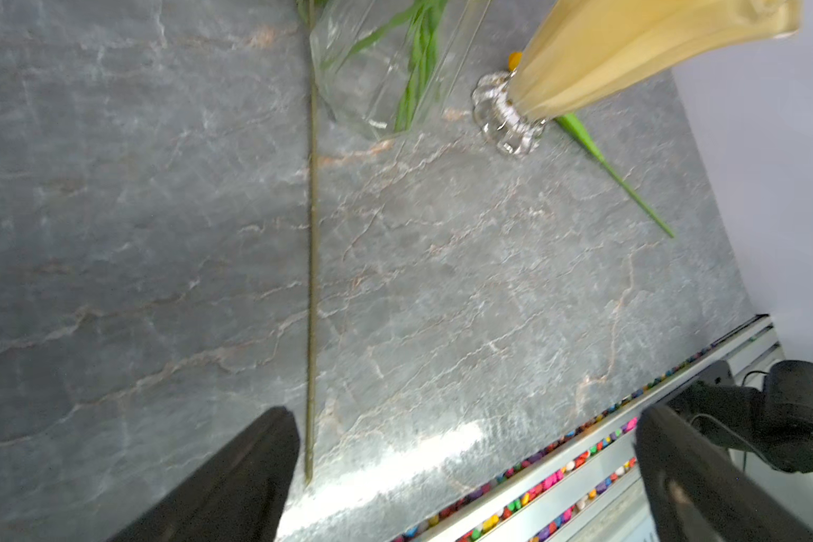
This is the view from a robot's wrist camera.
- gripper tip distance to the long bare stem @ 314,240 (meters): 0.190
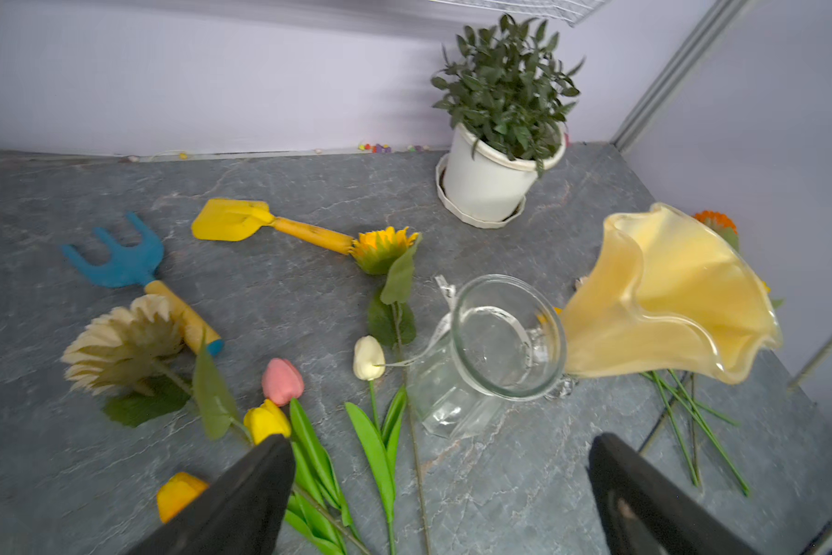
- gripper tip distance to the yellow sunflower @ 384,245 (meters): 0.312
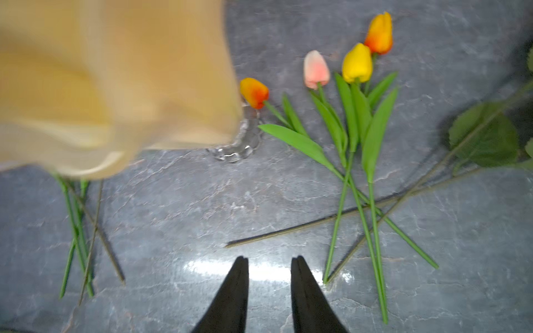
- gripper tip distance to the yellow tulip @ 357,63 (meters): 0.246
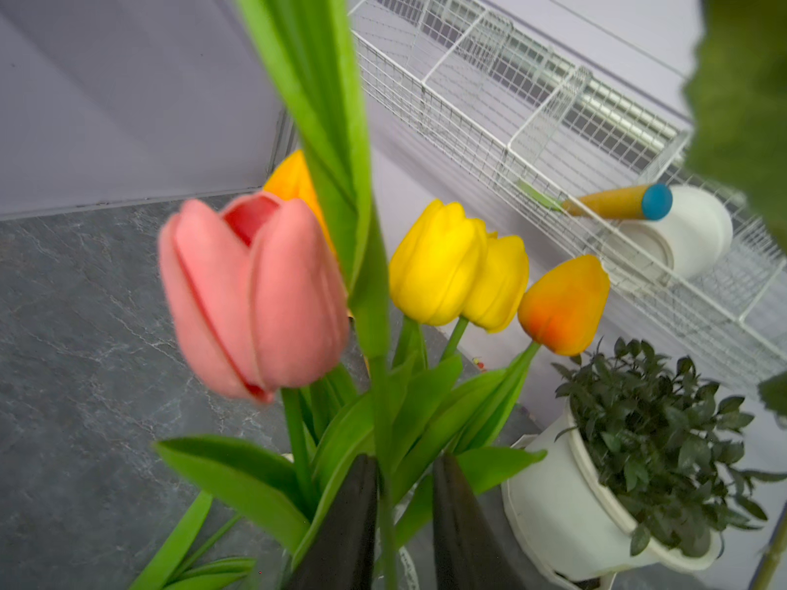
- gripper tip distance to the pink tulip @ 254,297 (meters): 0.066
